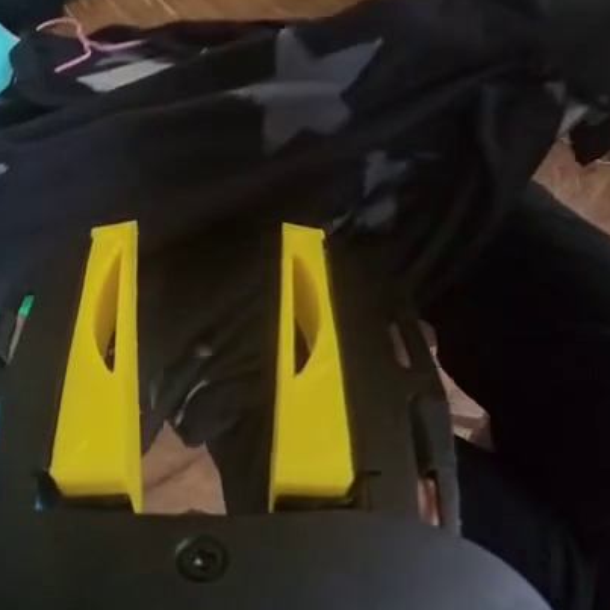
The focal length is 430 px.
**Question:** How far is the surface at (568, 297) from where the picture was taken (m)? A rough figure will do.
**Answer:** The distance between the lens and the surface at (568, 297) is 0.29 m.

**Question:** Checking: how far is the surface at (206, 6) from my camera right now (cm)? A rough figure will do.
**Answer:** In camera coordinates, the surface at (206, 6) has a depth of 46 cm.

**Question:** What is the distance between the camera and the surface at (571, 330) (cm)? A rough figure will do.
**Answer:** From the viewpoint of this photo, the surface at (571, 330) is 28 cm away.

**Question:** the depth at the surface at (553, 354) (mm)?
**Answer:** The distance between the lens and the surface at (553, 354) is 292 mm.

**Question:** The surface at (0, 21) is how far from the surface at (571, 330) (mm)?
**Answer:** The estimated distance from the surface at (0, 21) to the surface at (571, 330) is 717 mm.

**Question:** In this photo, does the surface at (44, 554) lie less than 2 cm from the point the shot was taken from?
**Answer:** nope

